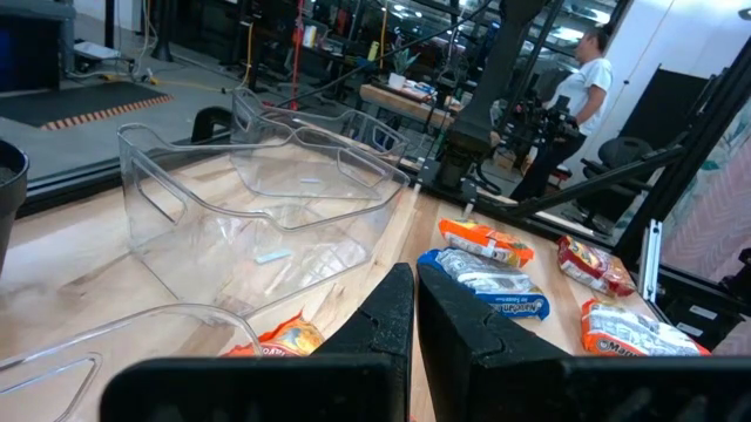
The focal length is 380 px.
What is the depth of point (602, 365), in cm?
3.5
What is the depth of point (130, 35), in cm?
528.1
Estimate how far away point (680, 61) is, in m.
4.52
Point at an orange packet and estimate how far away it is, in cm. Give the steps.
Location: (471, 236)
Endpoints: (439, 226), (533, 257)
Apparent size = √((533 − 439)² + (257 − 226)²) = 99 px
Physical size ≈ 14.2 cm
Distance = focal length × physical size ÷ apparent size = 380 × 14.2 ÷ 99 = 54.5 cm
